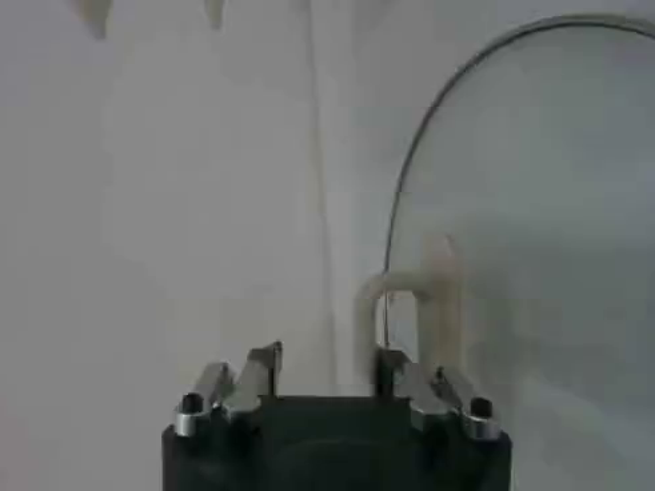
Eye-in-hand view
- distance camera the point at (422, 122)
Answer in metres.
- Its depth is about 0.291 m.
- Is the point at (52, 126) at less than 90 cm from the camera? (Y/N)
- Y
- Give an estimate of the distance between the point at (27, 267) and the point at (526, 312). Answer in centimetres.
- It comes to 51.4 cm.
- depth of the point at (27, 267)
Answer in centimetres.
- About 48.3 cm from the camera.
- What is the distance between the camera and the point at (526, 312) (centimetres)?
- 22.2 cm or so.
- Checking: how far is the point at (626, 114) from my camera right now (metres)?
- The point at (626, 114) sits about 0.159 m away.
